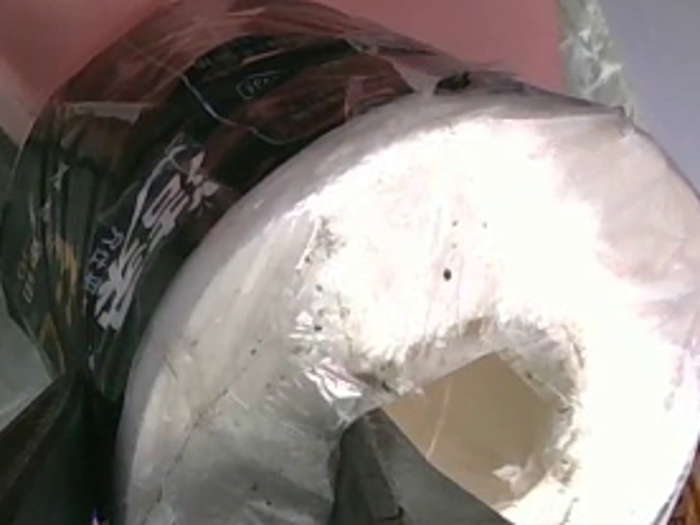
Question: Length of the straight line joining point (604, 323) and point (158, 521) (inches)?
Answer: 2.7

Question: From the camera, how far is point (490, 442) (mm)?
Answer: 149

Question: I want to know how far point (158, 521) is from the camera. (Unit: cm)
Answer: 12.4

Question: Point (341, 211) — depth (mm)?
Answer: 120

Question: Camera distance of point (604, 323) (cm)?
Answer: 14.6

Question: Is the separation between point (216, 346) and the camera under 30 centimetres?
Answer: yes

